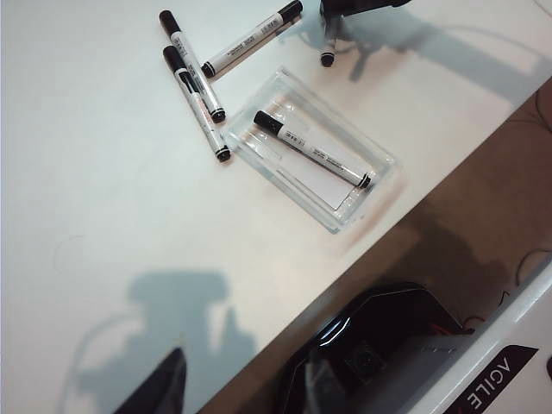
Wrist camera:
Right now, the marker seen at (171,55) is 0.418 meters from the gripper tips.
